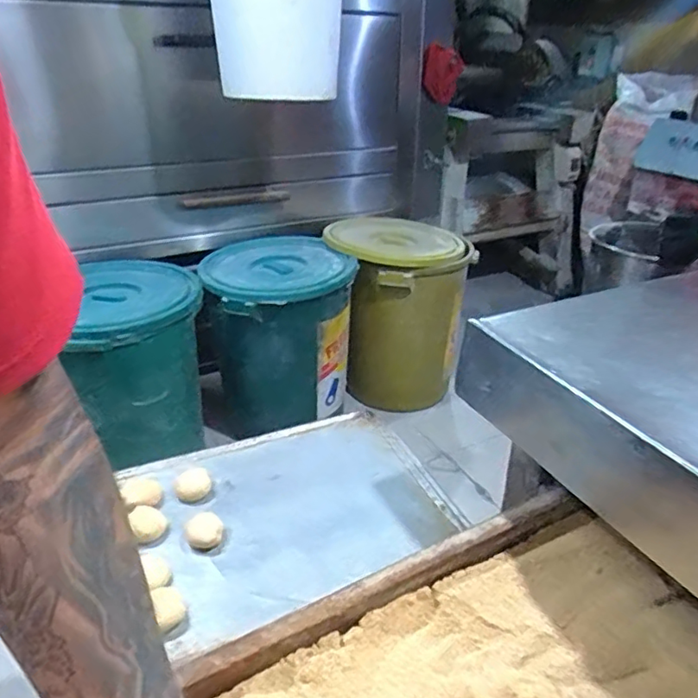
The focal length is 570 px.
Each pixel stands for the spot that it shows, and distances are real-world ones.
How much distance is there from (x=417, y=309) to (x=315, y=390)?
1.229ft

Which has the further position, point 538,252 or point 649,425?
point 538,252

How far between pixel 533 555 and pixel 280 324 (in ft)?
3.545

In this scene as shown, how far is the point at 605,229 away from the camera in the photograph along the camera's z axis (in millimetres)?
1879

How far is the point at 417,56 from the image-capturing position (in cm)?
169.4

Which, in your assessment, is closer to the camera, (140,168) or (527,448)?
(527,448)

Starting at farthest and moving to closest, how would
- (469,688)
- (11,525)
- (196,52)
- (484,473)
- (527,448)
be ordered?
(484,473), (196,52), (527,448), (469,688), (11,525)

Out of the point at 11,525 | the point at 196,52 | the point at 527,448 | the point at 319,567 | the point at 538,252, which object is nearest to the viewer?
the point at 11,525

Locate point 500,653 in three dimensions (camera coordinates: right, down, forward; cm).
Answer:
(13.7, 27.6, 51.6)

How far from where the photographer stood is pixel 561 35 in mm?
2081

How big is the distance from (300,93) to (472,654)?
1.071 metres

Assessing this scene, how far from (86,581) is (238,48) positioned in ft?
3.767

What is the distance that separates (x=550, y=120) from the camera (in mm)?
2031

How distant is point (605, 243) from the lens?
178.9 centimetres

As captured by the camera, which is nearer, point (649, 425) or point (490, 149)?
point (649, 425)

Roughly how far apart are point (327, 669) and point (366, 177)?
1724 mm

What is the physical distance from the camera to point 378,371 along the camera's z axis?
1.884m

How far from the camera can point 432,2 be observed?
157.7cm

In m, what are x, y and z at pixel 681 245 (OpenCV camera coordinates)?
(0.600, -0.186, 1.032)

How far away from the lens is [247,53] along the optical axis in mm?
1175

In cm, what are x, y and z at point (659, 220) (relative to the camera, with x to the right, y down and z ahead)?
(85.3, -35.2, 156.9)

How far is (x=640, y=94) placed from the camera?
5.604 feet

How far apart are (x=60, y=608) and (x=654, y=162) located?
6.410ft
